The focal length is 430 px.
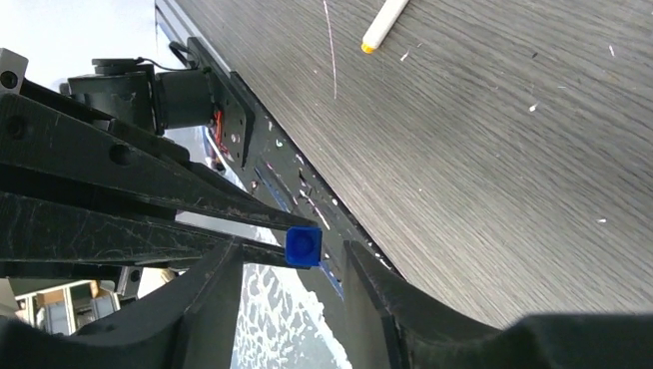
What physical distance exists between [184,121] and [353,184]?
0.250 meters

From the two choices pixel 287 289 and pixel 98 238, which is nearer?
pixel 98 238

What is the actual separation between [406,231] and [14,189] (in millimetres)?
193

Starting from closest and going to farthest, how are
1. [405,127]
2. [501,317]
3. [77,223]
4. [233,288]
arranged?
[233,288] → [77,223] → [501,317] → [405,127]

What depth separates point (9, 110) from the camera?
0.126 meters

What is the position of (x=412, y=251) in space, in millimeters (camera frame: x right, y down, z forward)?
(50, 39, 253)

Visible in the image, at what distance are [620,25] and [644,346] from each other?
0.147 meters

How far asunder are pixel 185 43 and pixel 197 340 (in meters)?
0.575

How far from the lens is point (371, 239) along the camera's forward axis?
29.1cm

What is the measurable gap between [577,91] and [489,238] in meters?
0.075

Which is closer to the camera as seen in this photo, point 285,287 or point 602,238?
point 602,238

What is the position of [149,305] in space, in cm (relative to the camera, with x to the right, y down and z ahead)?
(-3.6, 2.4, 8.4)

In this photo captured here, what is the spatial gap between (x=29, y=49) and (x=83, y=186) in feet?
2.091

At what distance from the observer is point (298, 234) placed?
0.493ft

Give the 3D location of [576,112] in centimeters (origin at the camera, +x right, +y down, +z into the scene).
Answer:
(9.1, -2.6, 16.3)

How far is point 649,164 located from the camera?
0.146 metres

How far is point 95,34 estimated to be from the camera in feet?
2.184

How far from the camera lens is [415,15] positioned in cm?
22.1

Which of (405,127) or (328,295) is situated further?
(328,295)

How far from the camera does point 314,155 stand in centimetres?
33.3

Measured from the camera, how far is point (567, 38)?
161 mm

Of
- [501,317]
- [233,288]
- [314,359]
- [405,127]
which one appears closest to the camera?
[233,288]

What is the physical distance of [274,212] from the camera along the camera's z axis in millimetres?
168
